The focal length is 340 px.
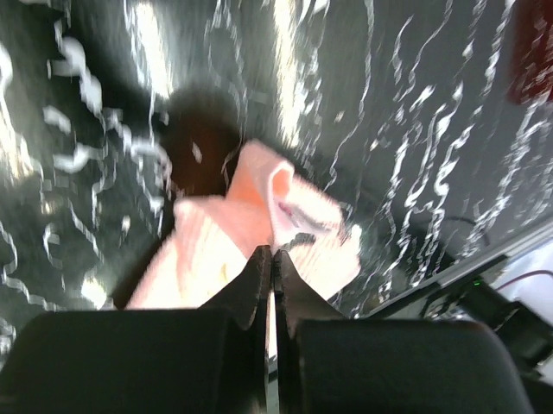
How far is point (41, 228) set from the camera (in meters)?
0.176

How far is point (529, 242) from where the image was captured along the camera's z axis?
63.1 centimetres

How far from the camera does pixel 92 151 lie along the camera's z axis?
0.167 m

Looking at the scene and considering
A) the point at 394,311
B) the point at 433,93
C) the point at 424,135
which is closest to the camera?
the point at 433,93

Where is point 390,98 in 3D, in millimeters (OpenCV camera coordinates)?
(83, -82, 247)

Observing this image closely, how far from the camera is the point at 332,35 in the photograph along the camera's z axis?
196mm

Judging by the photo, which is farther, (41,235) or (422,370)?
(41,235)

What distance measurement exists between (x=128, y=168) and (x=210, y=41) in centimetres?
7.9

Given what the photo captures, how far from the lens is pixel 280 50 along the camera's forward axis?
186 millimetres

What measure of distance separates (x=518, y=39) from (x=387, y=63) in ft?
0.480

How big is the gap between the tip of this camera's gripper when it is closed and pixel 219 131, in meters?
0.086

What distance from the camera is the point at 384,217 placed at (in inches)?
13.13

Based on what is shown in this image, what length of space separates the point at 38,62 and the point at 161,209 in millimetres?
94

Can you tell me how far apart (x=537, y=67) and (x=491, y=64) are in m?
0.080

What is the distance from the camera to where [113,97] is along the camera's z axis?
0.158 metres

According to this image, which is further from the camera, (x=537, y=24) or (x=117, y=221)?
(x=537, y=24)

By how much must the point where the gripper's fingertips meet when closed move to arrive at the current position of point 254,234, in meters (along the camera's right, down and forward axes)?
(-0.011, -0.006, 0.036)

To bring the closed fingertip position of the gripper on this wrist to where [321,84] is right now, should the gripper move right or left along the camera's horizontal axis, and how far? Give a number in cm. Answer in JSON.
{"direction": "right", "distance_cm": 3.0}

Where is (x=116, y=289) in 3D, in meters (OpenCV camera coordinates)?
(-0.107, 0.052, 0.221)

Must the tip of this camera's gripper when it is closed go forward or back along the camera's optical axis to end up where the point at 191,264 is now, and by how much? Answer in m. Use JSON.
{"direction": "forward", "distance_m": 0.060}

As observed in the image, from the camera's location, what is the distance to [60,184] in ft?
0.551

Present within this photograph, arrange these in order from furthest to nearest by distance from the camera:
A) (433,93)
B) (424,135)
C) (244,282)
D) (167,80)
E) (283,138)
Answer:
(424,135) > (433,93) > (283,138) > (167,80) > (244,282)

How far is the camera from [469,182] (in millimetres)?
381

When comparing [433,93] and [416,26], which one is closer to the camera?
[416,26]

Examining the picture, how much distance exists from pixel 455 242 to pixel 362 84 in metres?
0.324

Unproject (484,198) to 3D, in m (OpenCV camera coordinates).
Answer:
(0.263, -0.015, 0.425)

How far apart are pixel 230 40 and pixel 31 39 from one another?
85 mm
